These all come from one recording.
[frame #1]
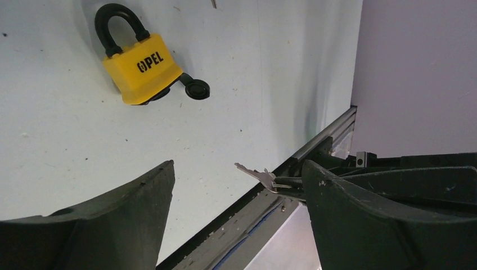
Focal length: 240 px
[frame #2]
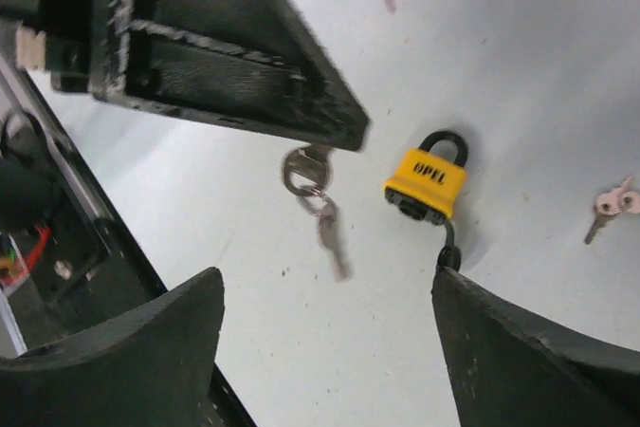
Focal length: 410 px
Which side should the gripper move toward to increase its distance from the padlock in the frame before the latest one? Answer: right
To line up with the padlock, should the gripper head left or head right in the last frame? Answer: right
